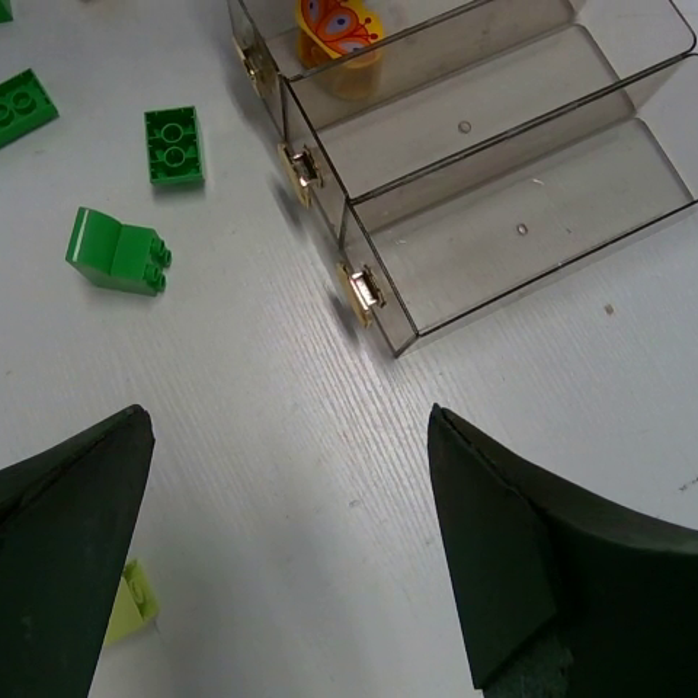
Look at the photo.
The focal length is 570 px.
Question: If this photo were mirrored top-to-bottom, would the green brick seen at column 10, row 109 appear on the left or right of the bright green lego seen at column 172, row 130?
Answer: left

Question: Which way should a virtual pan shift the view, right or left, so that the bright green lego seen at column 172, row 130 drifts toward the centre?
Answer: left

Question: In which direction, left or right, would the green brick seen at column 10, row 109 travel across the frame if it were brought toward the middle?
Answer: right

